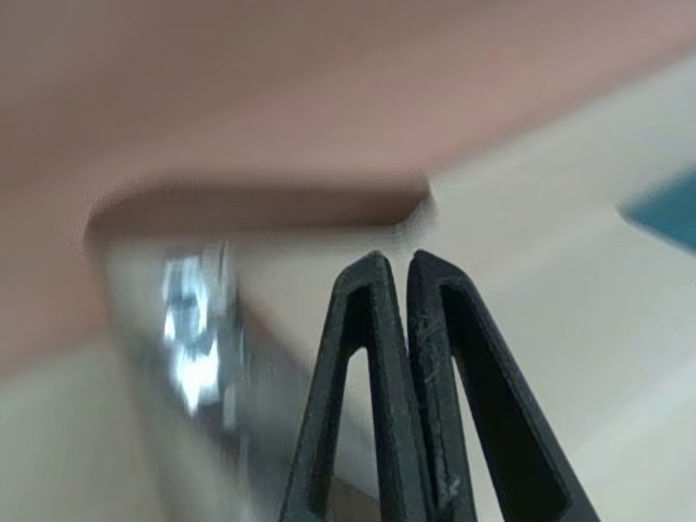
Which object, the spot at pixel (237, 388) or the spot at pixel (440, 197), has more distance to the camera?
spot at pixel (440, 197)
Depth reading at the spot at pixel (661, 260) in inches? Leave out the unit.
18.5
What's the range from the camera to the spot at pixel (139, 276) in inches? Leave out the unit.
10.8
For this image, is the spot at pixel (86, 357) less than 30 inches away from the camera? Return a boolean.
True
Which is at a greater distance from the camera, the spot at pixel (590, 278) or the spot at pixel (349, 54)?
spot at pixel (590, 278)
